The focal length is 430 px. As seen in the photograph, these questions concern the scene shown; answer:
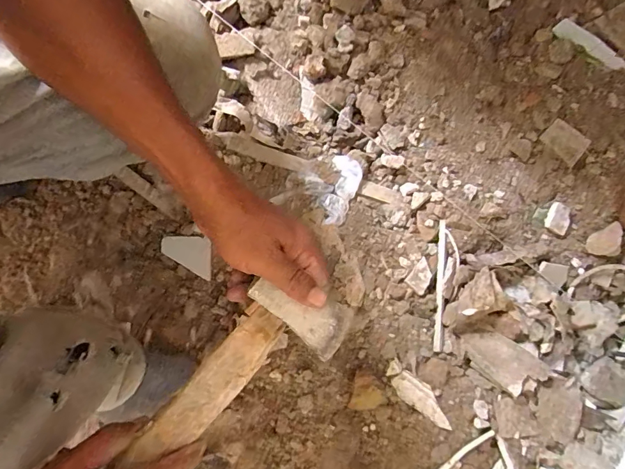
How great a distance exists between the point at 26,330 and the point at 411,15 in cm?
60.2

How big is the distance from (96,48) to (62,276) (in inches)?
14.38

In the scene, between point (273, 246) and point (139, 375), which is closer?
point (273, 246)

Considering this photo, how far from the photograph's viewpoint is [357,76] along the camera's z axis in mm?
596

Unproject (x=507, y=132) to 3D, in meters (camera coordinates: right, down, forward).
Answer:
(0.261, -0.137, 0.575)

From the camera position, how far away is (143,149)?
329mm

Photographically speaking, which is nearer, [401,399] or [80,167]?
[80,167]

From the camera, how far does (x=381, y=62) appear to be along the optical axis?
59.4 cm

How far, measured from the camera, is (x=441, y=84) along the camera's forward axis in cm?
59.3

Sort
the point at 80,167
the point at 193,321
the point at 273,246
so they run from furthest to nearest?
the point at 193,321
the point at 80,167
the point at 273,246

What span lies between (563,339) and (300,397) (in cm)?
32.9

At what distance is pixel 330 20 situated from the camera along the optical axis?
0.60 meters

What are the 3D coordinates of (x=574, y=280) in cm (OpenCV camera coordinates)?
(33.8, 6.0, 55.2)

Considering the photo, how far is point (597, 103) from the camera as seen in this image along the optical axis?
0.58m

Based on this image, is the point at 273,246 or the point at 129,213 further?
the point at 129,213

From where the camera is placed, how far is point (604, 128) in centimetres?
57.1

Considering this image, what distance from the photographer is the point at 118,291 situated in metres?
0.56

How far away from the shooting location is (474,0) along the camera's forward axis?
605mm

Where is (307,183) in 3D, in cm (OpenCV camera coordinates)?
(-0.7, -6.9, 57.8)

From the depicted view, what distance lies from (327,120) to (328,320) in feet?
1.13

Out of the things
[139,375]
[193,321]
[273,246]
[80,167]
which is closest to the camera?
[273,246]

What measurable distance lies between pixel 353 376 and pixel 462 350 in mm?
140

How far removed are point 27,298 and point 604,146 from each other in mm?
778
